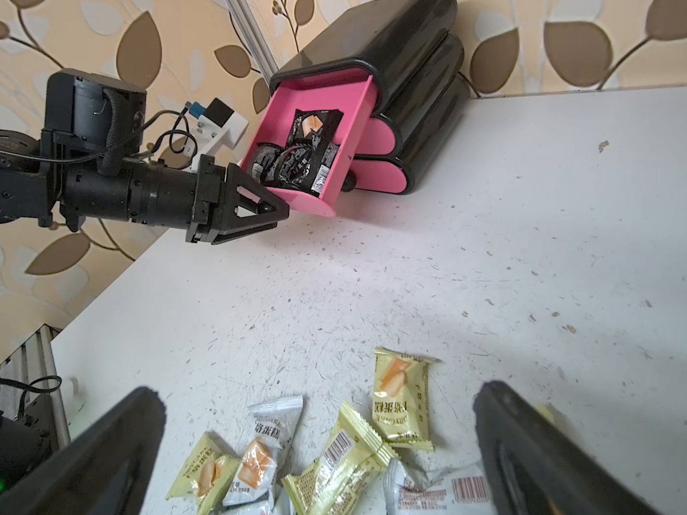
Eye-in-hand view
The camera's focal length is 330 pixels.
remaining gripper advance to the yellow packet seen at (400, 385) (meters) = 0.120
estimated depth of the white packet seen at (274, 415) (meters) = 0.310
the white packet seen at (274, 415) side relative to gripper (left/right) = left
